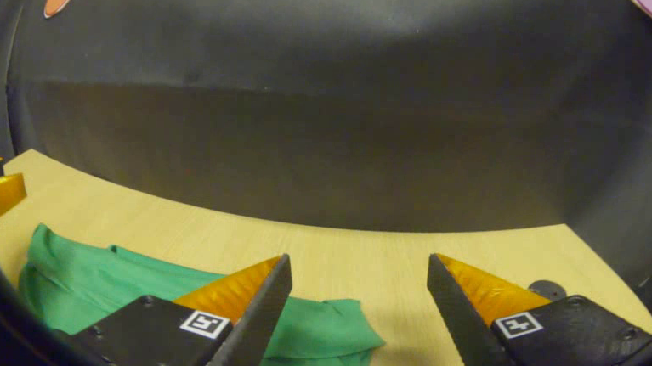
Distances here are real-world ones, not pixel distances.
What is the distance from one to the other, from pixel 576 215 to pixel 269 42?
458 millimetres

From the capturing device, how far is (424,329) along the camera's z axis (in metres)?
0.193

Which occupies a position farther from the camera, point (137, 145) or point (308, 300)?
point (137, 145)

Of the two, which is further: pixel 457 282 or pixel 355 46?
pixel 355 46

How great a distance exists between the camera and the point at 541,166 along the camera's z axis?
0.222 m

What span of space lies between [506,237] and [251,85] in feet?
1.180

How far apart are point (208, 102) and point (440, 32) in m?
0.205

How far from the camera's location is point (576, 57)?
0.443ft

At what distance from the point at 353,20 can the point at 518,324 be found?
217 mm

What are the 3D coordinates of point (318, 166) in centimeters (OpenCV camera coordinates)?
(-0.7, -1.7, 25.5)

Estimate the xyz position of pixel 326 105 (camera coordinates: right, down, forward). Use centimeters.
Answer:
(-0.1, -6.9, 20.9)

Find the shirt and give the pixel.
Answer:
(317, 347)

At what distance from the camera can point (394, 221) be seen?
0.986 ft

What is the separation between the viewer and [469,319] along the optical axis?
8.3 cm

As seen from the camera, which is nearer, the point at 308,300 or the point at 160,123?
the point at 308,300

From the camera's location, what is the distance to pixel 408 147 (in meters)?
0.226

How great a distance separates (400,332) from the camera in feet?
0.630

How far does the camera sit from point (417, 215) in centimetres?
29.0
